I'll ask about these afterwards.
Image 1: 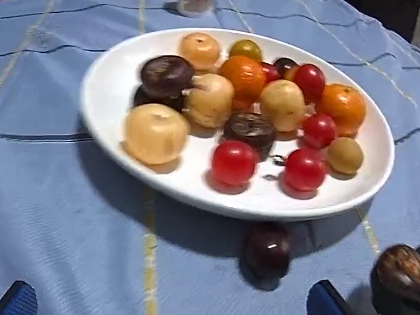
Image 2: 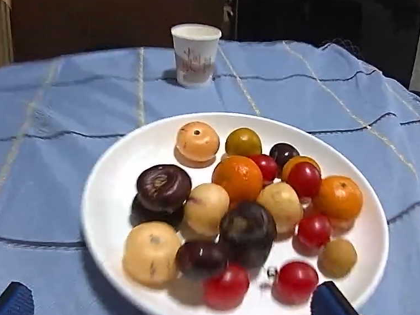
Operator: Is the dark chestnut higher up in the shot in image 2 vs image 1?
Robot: No
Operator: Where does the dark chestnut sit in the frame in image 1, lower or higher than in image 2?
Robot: Higher
